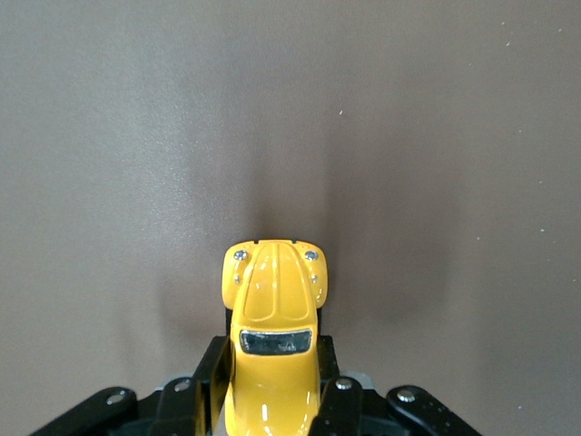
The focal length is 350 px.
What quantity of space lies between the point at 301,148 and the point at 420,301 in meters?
0.099

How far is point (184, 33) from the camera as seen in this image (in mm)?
153

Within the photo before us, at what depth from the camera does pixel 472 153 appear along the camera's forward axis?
17.3 cm

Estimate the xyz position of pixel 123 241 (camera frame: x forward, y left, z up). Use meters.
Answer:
(0.163, 0.079, -0.009)

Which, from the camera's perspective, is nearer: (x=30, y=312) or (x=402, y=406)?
(x=402, y=406)

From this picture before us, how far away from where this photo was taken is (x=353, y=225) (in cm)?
17.2

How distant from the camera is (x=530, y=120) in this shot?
173 millimetres

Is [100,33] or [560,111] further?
[560,111]

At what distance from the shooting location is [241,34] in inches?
6.09

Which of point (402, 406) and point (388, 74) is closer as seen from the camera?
point (402, 406)

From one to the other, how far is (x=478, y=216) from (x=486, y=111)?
0.170 feet

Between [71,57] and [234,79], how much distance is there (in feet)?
0.230

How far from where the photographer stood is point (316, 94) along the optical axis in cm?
16.2

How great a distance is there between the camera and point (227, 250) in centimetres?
16.8

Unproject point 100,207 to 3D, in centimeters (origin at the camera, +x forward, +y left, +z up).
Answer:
(16.0, 8.8, 0.7)

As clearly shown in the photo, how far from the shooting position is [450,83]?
16.7cm

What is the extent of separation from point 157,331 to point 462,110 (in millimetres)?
183

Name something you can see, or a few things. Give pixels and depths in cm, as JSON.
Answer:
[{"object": "car", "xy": [272, 295], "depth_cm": 14.1}]
